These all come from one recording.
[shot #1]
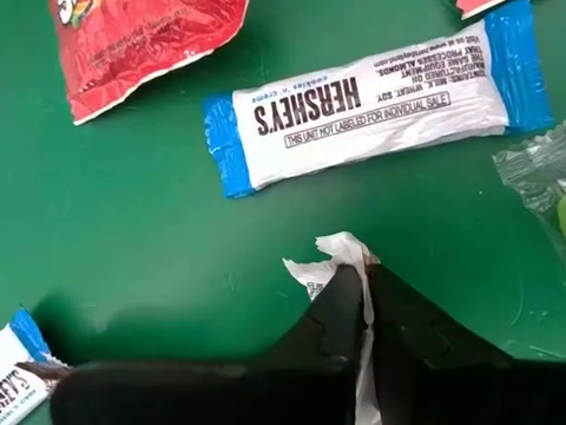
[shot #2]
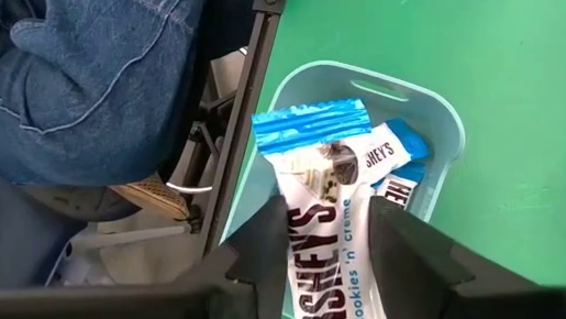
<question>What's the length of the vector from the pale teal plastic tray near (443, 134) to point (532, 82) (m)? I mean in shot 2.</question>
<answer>0.077 meters</answer>
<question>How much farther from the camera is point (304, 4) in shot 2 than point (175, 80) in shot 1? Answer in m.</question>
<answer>0.136 meters</answer>
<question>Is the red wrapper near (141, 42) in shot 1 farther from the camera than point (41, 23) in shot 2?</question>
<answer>no</answer>
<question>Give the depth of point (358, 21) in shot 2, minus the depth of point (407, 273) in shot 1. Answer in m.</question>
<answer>0.136 meters</answer>
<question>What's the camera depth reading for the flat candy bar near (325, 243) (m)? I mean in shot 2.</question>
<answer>0.098 meters</answer>
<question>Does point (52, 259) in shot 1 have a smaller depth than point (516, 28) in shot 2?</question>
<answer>yes</answer>
